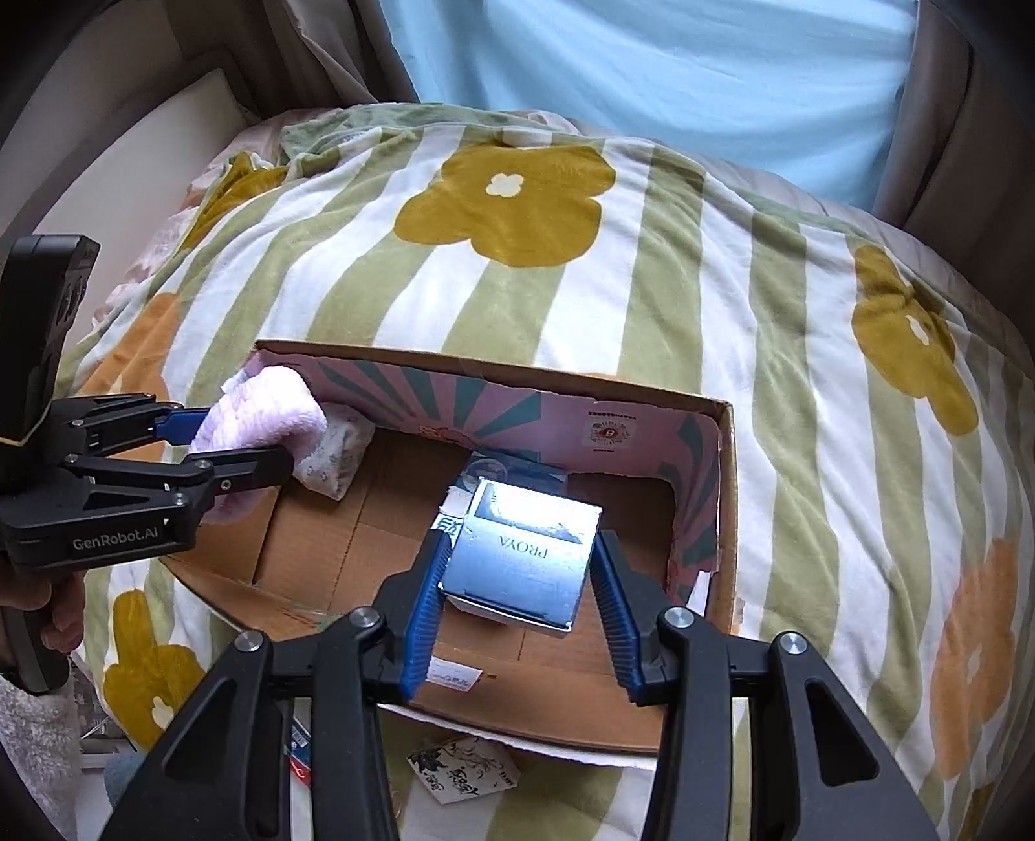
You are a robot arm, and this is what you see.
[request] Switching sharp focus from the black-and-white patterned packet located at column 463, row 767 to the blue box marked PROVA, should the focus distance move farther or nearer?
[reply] nearer
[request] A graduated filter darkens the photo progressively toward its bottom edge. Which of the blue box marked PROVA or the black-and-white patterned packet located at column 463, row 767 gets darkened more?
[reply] the black-and-white patterned packet
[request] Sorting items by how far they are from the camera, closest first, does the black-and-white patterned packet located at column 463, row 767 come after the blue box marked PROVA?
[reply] yes
